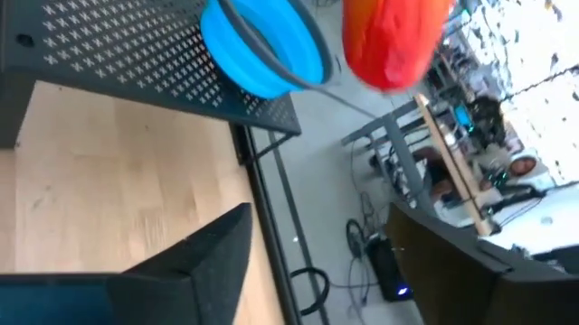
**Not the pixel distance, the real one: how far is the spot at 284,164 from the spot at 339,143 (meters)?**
about 0.979 m

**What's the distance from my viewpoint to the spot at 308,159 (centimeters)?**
about 231.9 cm

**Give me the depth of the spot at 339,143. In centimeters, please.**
about 286.8 cm

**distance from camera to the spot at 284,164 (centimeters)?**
about 206.6 cm

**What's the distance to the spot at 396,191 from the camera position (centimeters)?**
about 281.9 cm

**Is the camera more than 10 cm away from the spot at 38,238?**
yes

